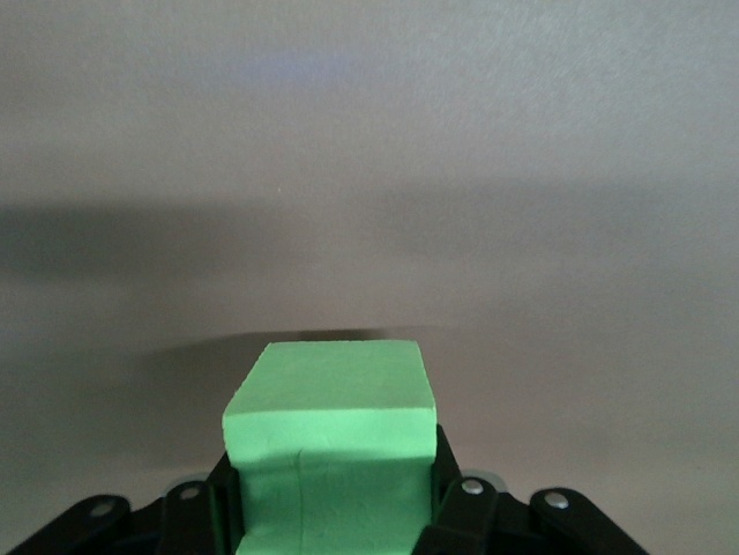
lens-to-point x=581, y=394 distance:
22.5 centimetres
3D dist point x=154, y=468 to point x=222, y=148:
15.8 centimetres
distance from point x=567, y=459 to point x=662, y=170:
15.2 centimetres
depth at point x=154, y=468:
21.8 centimetres
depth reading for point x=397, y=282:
19.8 centimetres
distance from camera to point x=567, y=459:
23.7 centimetres
